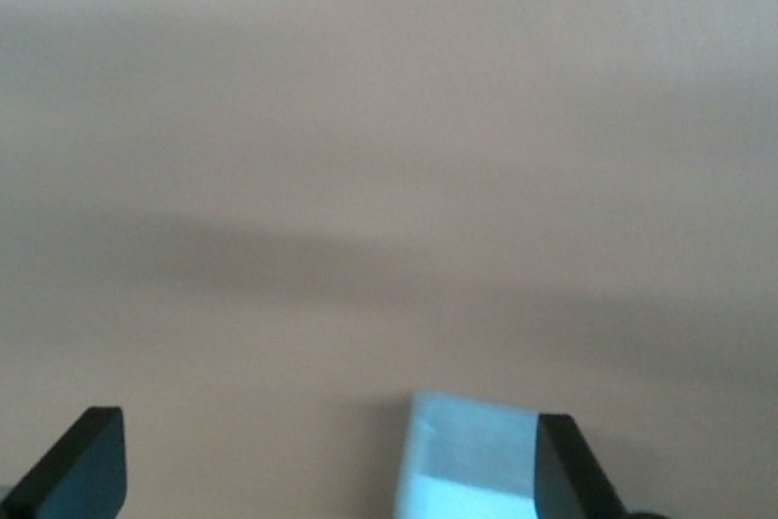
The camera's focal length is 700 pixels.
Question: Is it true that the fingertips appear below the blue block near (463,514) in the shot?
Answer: No.

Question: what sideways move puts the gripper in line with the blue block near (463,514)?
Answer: Looks like 5 cm to the right.

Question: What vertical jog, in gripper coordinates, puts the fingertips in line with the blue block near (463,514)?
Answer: It's 8 cm down in the gripper's frame.

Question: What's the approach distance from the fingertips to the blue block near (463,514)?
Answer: Around 12 cm forward.

